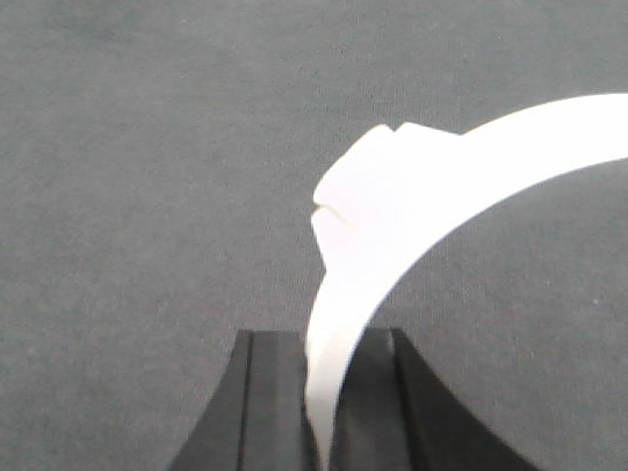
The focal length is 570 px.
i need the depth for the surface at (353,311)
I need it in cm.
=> 9.2cm
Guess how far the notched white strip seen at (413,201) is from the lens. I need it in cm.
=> 9.2cm
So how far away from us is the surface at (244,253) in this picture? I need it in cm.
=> 39.9cm
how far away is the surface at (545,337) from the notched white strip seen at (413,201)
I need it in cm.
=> 28.0cm
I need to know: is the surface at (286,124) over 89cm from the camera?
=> nope
